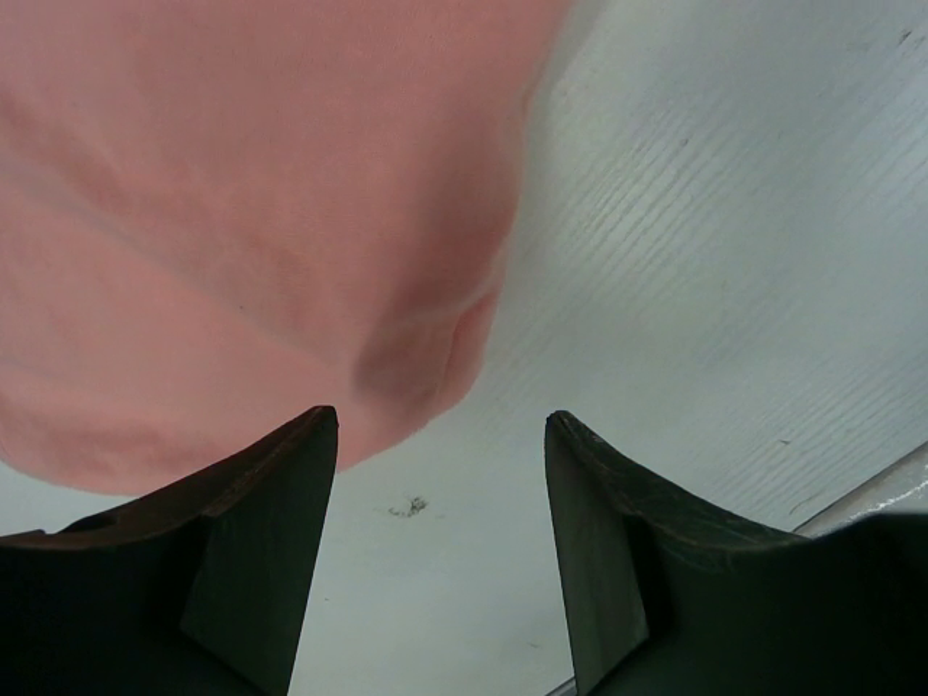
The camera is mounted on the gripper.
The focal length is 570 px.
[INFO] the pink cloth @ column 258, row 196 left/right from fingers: 53 mm to the left.
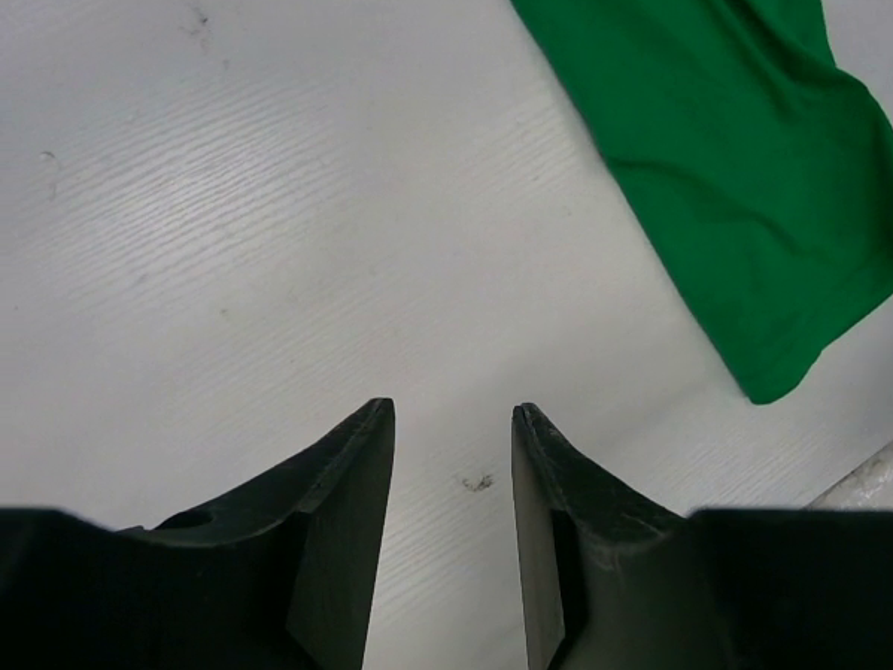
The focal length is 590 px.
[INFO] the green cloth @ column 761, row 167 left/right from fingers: 174 mm to the right.
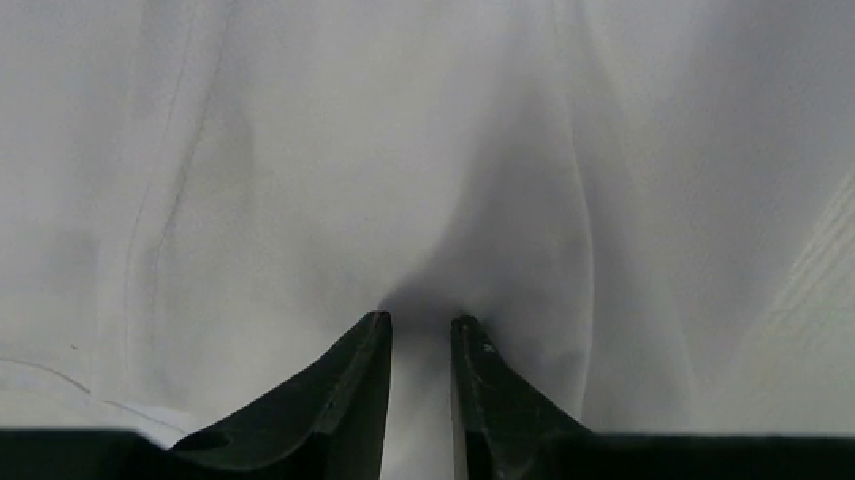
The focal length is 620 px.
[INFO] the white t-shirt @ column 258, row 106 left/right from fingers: 35 mm to the left.
